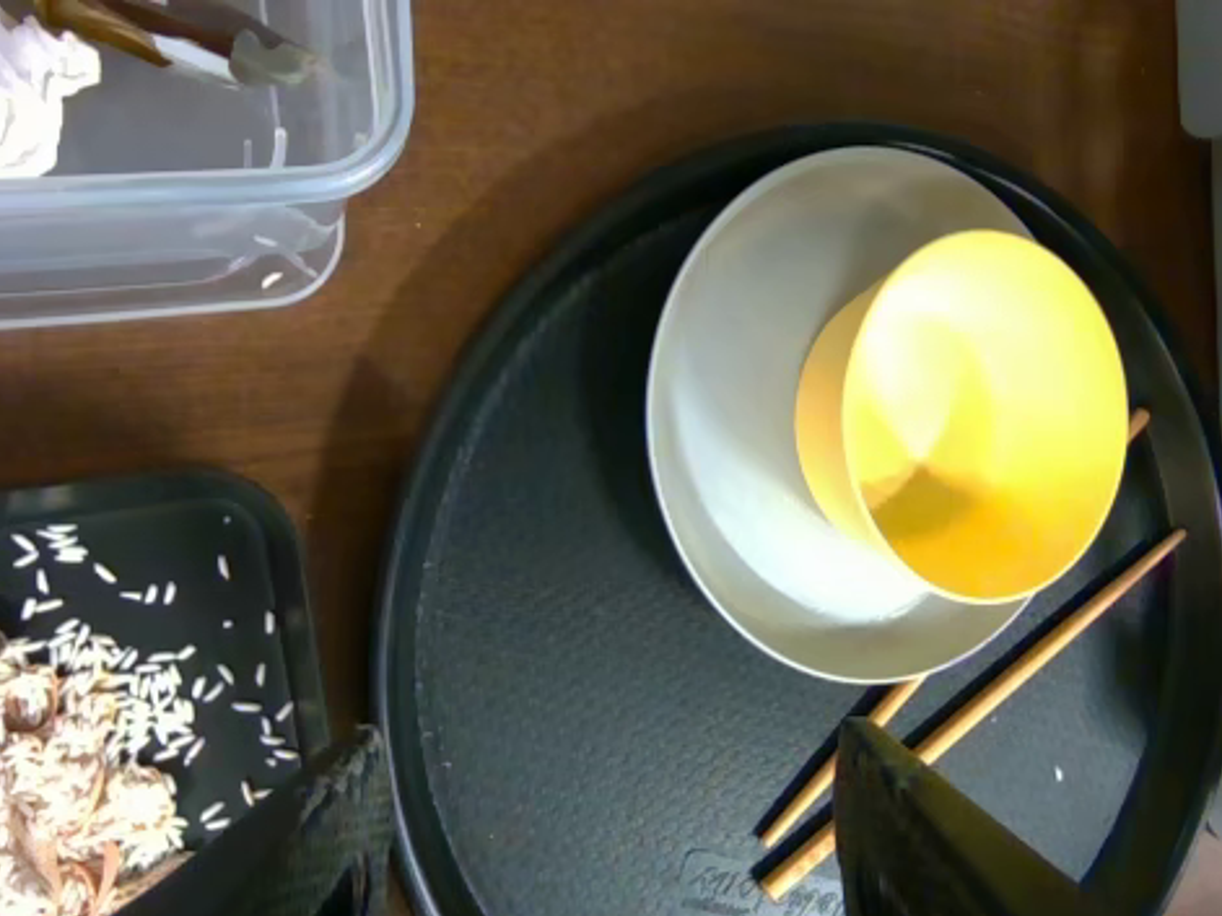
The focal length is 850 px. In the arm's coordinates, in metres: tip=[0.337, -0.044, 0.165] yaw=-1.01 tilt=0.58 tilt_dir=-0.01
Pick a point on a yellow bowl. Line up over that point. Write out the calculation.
Yellow bowl: pixel (961, 398)
Spot straight below the gripper: (427, 587)
Error right in the image ≈ 0.199 m
Error up in the image ≈ 0.067 m
Image right, in the arm's axes = (cos(yaw), sin(yaw)) = (cos(-1.01), sin(-1.01)) = (0.532, -0.847)
Image up, in the arm's axes = (-sin(yaw), cos(yaw)) = (0.847, 0.532)
Move = error right · image right + error up · image up = 0.199 · (0.532, -0.847) + 0.067 · (0.847, 0.532) = (0.163, -0.133) m
Goal = tip + move = (0.337, -0.044) + (0.163, -0.133) = (0.500, -0.177) m
Length of the move = √(0.163² + (-0.133)²) = 0.210 m
Lined up to begin with (within 0.02 m)? 0.210 ≥ 0.02, so no
